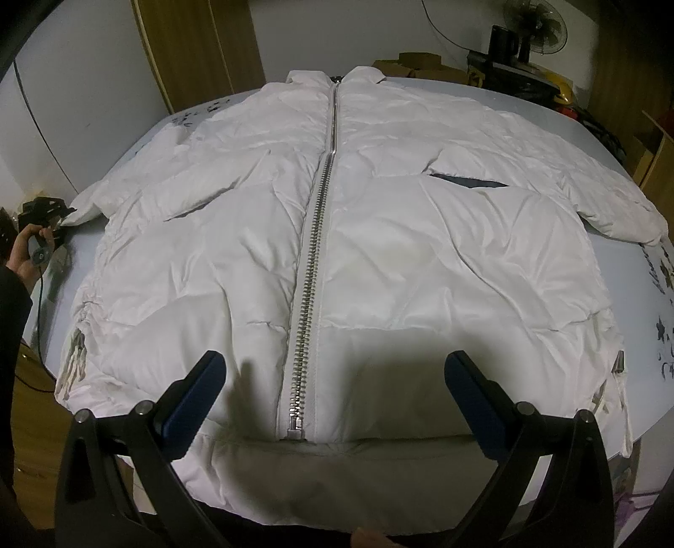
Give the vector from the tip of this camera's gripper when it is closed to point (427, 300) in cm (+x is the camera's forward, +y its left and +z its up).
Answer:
(1.1, -5.1, 2.6)

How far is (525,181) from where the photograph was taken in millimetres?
176

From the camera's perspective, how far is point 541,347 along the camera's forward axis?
10.9cm

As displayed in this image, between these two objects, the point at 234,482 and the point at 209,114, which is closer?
the point at 234,482

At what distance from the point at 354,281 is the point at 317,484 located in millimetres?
115

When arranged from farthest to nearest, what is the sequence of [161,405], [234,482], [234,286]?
1. [234,286]
2. [234,482]
3. [161,405]

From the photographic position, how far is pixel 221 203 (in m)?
0.20

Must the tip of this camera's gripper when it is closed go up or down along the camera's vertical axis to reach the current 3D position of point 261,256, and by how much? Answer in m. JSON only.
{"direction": "up", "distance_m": 0.052}

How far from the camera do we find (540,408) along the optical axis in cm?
9.5

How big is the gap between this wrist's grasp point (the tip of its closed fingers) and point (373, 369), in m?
0.02

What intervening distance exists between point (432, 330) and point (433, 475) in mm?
78

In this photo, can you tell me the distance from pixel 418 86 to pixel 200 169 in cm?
46.8

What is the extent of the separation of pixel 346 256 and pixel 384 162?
0.340ft

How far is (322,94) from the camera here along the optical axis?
1.199ft

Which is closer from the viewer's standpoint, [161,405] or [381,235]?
[161,405]

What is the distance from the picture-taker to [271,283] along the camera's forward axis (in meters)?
0.15

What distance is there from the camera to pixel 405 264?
0.507ft

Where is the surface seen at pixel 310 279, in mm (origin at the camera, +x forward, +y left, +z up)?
(161, 15, 1)

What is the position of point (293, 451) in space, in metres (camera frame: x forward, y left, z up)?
(0.108, 0.020, -0.085)

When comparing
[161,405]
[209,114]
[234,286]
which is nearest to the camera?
[161,405]

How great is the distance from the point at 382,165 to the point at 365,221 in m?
0.07

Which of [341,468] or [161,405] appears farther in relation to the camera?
[341,468]

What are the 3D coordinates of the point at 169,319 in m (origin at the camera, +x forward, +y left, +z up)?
(0.139, 0.105, -0.024)

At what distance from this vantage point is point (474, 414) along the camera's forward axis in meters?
0.07

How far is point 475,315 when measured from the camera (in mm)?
128

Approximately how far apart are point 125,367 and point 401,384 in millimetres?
172

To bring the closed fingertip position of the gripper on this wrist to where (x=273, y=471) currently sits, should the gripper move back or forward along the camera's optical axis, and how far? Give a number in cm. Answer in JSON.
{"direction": "back", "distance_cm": 3.0}
